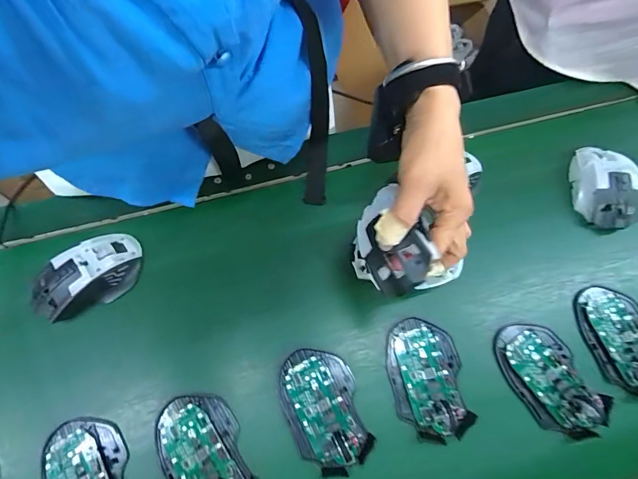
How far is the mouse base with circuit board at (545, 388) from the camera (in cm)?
37.2
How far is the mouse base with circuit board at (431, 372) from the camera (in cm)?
37.0
